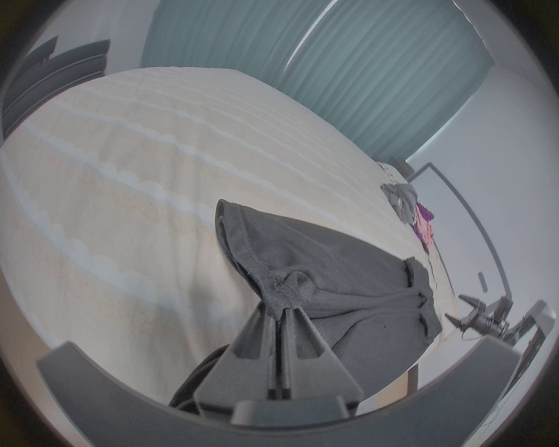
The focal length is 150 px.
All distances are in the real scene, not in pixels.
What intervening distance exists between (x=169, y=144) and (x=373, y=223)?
410 millimetres

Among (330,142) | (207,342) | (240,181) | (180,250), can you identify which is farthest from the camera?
(330,142)

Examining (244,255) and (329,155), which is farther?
(329,155)

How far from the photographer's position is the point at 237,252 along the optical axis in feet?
0.36

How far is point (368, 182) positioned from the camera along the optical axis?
20.96 inches

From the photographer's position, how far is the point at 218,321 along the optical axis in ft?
0.29

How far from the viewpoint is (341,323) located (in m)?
0.13

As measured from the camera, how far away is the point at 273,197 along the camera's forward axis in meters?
0.19

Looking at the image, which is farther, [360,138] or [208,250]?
[360,138]

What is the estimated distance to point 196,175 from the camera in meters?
0.14

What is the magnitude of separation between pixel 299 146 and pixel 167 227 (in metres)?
0.33

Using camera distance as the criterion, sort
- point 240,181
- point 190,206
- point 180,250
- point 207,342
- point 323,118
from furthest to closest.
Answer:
point 323,118
point 240,181
point 190,206
point 180,250
point 207,342

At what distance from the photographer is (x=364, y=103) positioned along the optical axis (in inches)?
43.53

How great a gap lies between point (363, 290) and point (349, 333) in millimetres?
65

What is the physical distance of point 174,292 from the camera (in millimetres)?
84

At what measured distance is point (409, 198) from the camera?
51.9 cm

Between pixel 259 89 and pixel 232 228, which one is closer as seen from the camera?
pixel 232 228

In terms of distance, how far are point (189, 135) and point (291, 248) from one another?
19.5 centimetres

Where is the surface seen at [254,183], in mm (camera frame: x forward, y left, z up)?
(183, 30, 50)

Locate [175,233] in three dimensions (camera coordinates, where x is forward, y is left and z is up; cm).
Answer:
(10.4, 8.0, -0.8)

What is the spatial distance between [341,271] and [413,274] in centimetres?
25.8

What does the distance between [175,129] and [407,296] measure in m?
0.50

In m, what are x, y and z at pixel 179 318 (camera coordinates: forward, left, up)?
(0.077, 0.064, -0.061)
